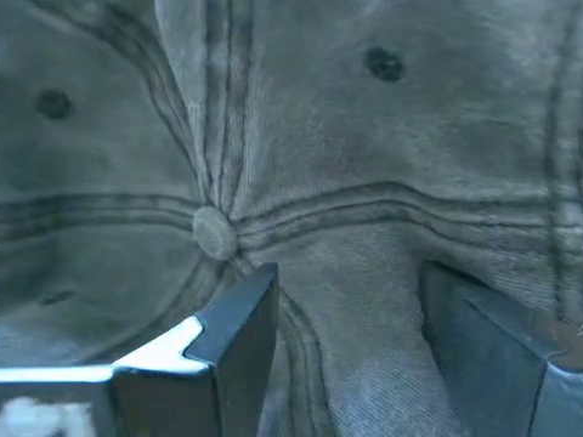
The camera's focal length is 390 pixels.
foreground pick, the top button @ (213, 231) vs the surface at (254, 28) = The surface at (254, 28).
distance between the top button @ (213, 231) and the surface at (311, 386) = 5 cm.
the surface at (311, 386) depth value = 11 cm.
